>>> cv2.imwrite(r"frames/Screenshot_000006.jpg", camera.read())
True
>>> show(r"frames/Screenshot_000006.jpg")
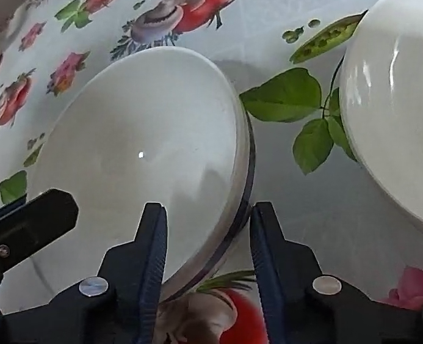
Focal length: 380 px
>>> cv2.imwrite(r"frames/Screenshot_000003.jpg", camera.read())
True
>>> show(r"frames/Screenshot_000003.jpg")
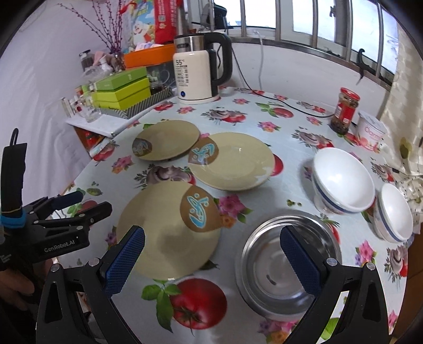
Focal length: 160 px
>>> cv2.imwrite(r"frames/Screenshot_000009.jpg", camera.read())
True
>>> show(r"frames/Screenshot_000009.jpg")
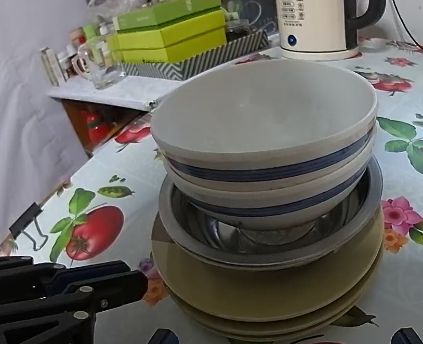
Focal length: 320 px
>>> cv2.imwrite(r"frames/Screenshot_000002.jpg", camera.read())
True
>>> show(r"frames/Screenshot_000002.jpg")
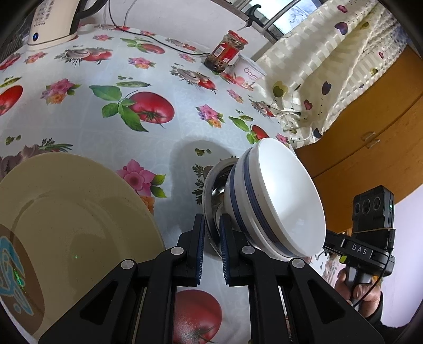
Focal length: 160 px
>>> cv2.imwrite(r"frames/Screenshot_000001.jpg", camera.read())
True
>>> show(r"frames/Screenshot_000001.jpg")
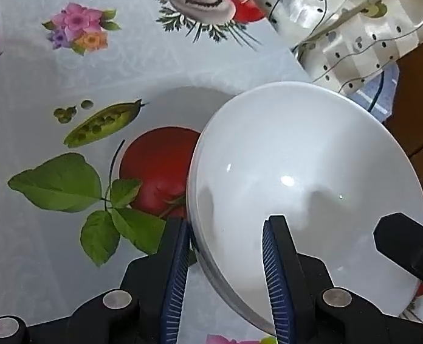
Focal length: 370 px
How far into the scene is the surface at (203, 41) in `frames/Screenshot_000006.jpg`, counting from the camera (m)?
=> 0.259
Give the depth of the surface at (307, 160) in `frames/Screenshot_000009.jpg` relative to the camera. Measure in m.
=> 0.112
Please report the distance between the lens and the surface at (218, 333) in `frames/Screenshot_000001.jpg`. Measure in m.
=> 0.186
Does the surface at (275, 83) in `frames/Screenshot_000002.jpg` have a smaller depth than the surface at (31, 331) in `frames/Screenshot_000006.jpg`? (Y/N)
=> N
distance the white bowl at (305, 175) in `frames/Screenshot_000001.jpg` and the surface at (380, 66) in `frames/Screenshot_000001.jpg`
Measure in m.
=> 0.356
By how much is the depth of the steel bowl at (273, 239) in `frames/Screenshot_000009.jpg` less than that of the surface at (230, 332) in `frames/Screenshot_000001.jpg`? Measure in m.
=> 0.034
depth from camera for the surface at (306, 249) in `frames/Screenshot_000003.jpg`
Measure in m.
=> 0.074
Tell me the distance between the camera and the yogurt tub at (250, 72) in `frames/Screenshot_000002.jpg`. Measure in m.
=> 0.411
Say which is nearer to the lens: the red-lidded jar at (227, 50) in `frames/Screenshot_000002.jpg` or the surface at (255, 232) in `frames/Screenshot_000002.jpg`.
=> surface at (255, 232) in `frames/Screenshot_000002.jpg`
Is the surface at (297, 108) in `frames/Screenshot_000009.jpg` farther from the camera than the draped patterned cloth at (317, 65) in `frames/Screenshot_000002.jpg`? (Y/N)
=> N
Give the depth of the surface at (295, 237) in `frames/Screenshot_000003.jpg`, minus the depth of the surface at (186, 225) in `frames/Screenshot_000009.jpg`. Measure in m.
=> -0.087
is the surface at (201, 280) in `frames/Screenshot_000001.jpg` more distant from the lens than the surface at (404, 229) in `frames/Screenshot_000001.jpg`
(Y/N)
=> Y
